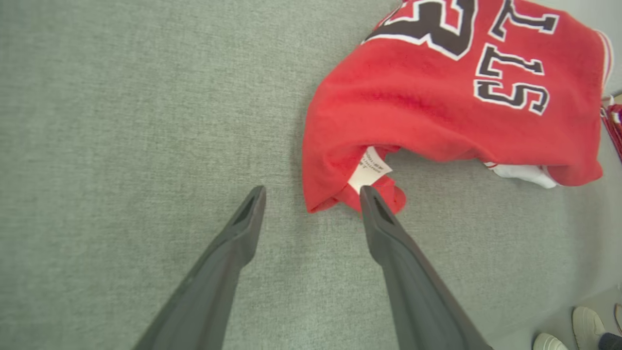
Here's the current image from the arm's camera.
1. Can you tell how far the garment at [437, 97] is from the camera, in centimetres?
Its depth is about 12.7 cm.
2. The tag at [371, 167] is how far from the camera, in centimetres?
Maybe 12.4 cm.
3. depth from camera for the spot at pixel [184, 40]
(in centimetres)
Maybe 12.7 cm.
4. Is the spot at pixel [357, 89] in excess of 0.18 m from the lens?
no
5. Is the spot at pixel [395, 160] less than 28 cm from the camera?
yes
